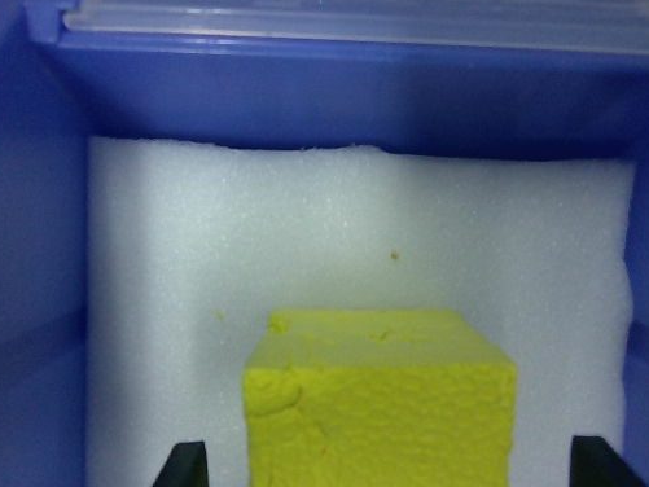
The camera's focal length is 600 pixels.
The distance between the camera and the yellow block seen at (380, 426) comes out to 127 millimeters.
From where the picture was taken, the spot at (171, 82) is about 159 millimeters away.
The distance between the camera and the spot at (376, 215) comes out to 186 millimeters.
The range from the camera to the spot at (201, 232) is 185 millimeters.
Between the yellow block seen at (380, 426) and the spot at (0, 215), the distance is 97 millimeters.
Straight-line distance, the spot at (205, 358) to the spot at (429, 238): 79 millimeters.
